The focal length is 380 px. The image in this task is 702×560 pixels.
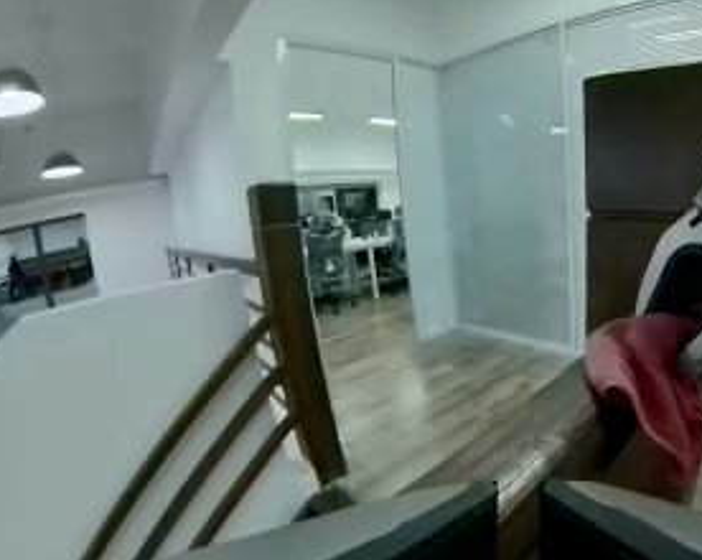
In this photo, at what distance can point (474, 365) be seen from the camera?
274.4cm

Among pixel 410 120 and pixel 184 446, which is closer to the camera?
pixel 184 446

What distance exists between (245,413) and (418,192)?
239.6 cm

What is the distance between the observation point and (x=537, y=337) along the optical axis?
2828mm

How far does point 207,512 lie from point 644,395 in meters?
1.83

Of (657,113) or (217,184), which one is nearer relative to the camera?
(657,113)

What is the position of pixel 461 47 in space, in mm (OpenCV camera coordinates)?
(792, -2011, 2986)

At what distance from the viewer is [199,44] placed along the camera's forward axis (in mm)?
2251

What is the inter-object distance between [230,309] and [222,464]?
63.2cm

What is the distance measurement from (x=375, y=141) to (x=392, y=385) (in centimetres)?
200.7

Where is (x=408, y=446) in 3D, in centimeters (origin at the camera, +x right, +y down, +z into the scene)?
(25.2, 86.2, 192.5)

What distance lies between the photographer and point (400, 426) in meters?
2.13

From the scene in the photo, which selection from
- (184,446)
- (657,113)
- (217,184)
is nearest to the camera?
(657,113)

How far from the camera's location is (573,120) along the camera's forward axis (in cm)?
221.8

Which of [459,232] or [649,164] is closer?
[649,164]

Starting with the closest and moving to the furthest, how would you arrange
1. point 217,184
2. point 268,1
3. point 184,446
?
point 184,446 → point 268,1 → point 217,184

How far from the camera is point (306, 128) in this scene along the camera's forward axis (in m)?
3.06

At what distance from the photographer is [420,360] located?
3.06 metres

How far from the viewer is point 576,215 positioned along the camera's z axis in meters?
2.35

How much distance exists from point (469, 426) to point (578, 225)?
1.58 meters

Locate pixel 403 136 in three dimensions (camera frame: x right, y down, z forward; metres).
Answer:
(0.388, -1.231, 3.269)

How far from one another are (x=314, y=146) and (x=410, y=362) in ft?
6.08

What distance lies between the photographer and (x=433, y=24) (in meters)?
3.17
